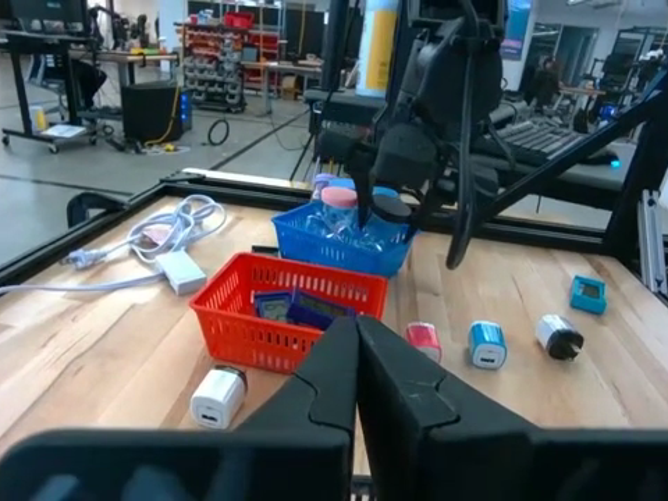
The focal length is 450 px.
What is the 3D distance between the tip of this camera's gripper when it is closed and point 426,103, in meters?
0.293

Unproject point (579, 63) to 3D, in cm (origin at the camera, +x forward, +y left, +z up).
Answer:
(415.9, -221.5, 169.2)

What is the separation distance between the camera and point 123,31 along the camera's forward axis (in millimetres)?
4405

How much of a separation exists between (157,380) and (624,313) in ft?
1.693

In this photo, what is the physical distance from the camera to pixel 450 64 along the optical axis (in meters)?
0.348

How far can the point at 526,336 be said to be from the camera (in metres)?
0.473

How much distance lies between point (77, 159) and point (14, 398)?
419.6 centimetres

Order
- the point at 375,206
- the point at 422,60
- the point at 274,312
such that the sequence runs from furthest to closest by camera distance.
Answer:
the point at 375,206, the point at 274,312, the point at 422,60

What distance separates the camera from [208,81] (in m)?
5.134

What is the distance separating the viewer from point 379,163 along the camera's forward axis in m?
0.399

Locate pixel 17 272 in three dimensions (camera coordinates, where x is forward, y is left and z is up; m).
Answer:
(0.457, 0.334, -0.023)

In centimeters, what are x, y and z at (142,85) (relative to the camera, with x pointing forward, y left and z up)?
(421.9, 182.9, 157.3)

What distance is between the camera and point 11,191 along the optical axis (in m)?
3.084

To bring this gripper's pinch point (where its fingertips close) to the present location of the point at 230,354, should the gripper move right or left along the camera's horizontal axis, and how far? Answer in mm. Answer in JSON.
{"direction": "left", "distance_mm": 93}

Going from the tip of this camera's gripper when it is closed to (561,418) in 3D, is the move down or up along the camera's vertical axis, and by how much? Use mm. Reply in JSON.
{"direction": "down", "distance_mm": 115}

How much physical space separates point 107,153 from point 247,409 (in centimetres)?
440.4

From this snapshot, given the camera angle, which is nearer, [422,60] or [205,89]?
[422,60]

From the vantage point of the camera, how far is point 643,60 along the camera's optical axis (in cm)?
402.5

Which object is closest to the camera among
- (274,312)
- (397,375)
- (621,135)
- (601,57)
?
(397,375)

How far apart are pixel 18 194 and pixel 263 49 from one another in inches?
124.36

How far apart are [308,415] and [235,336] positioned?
31.4 centimetres

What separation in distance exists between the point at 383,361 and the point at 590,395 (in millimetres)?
394

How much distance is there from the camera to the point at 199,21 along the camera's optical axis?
4798 millimetres

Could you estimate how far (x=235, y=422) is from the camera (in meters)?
0.325

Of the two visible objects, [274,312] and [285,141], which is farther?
[285,141]

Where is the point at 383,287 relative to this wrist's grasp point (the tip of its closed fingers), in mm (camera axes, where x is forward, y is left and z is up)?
(300, -39, -13)

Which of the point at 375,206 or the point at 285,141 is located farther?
the point at 285,141
